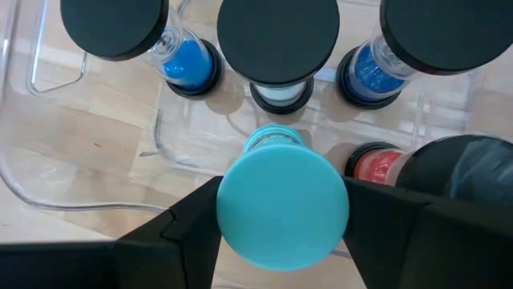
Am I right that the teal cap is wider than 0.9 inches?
Yes
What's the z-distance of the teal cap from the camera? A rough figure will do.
3 inches
